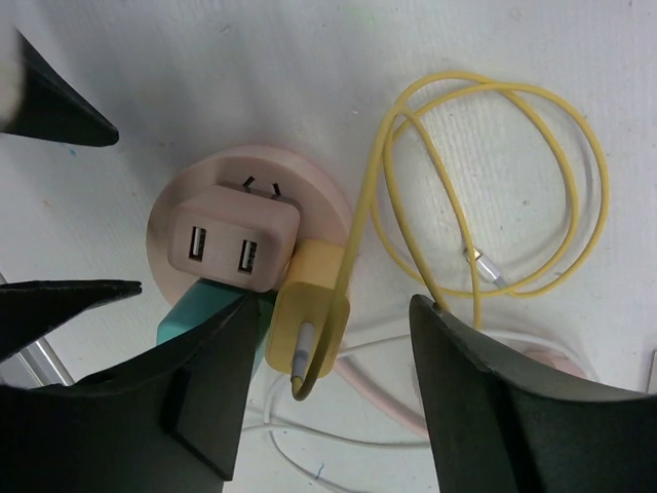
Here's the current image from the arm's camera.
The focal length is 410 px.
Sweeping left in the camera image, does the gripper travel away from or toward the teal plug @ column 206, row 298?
Toward

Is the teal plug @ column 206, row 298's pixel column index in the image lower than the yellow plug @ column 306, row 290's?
Yes

